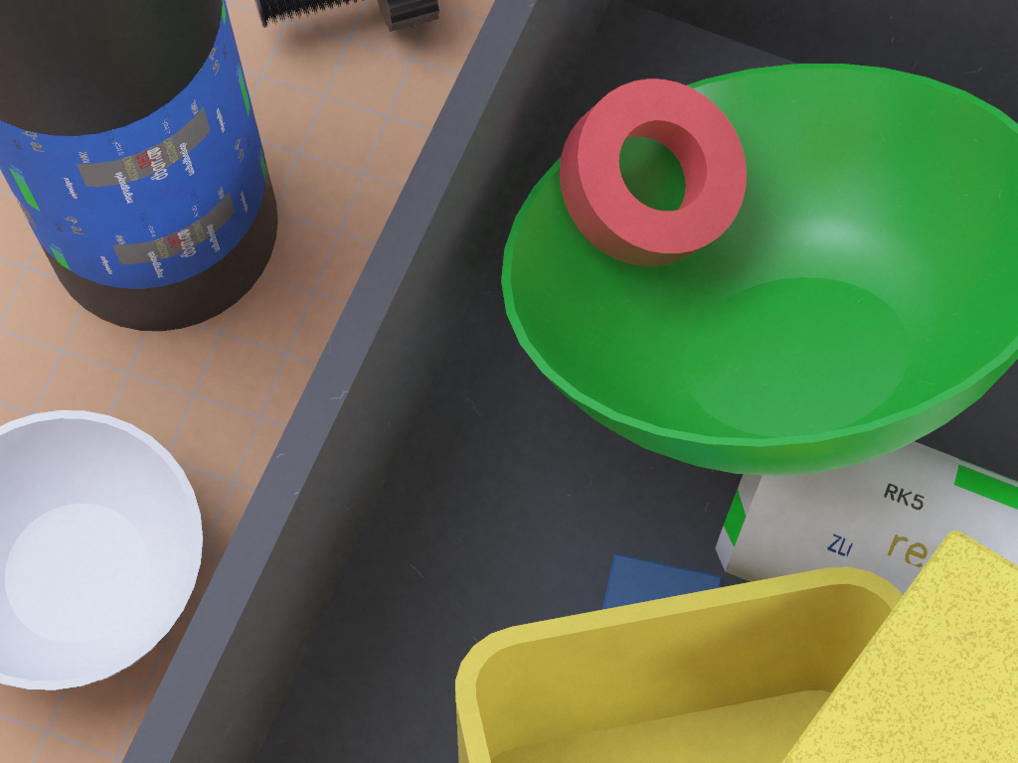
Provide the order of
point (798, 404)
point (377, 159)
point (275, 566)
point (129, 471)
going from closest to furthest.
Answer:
1. point (275, 566)
2. point (798, 404)
3. point (129, 471)
4. point (377, 159)

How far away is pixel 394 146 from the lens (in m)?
0.775

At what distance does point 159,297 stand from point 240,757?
0.553 feet

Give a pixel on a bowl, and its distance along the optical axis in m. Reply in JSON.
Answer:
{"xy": [798, 281], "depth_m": 0.705}

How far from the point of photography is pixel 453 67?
78.8 centimetres

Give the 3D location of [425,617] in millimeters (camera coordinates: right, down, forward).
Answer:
(-29, 83, 706)

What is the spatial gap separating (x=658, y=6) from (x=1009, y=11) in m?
0.147

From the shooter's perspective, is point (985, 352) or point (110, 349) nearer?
point (985, 352)

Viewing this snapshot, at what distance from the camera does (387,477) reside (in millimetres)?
724

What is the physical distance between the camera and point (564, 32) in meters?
0.727

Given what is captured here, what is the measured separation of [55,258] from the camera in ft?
2.344

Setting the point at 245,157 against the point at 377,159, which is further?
the point at 377,159

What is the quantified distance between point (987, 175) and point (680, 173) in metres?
0.108

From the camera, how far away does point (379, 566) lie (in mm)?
713

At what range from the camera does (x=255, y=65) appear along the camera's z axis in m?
0.788

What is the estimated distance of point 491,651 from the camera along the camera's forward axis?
0.608 meters

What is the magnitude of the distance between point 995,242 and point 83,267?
0.313m

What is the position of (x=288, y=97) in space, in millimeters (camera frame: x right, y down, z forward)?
(-86, -111, 783)
